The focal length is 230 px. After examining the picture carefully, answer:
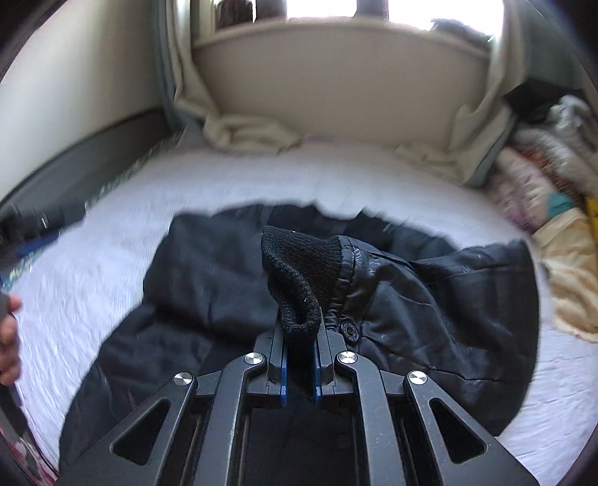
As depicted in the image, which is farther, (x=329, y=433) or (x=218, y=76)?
(x=218, y=76)

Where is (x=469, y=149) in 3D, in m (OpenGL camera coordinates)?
(0.592, 0.355, -0.546)

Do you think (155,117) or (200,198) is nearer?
(200,198)

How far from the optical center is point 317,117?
0.771 m

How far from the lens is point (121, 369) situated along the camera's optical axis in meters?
0.175

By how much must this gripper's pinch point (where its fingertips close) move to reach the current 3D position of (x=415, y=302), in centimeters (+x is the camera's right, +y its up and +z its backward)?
(8.6, 0.2, -1.7)

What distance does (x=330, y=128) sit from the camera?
2.585 feet

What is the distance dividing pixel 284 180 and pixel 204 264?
361mm

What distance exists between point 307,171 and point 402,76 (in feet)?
1.746

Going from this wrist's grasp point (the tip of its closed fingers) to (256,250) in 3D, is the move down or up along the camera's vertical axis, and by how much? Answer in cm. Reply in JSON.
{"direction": "up", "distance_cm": 4.3}

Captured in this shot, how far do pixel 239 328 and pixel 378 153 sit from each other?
0.760 metres

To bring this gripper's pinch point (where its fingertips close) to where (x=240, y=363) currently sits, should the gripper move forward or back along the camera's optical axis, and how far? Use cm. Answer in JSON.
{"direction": "back", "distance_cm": 5.7}

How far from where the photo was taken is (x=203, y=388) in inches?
2.52

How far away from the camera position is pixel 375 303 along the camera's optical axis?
0.150 m

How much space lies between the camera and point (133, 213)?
49.4 cm

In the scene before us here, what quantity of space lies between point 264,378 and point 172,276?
0.235 m

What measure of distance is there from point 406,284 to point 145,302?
292 millimetres

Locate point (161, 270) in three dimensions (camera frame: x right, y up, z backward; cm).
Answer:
(-17.3, -2.1, -26.3)

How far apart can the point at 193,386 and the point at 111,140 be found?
1052 mm

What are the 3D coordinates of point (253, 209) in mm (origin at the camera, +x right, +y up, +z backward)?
(-72, 80, -398)

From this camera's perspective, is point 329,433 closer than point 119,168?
Yes

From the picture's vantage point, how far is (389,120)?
695 millimetres

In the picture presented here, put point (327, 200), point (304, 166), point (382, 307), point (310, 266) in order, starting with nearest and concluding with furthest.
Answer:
point (310, 266), point (382, 307), point (327, 200), point (304, 166)

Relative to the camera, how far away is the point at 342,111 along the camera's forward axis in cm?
72.9

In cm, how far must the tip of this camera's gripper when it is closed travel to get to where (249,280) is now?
15.4

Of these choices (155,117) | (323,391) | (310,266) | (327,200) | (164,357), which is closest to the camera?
(323,391)

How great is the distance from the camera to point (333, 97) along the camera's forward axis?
0.701 metres
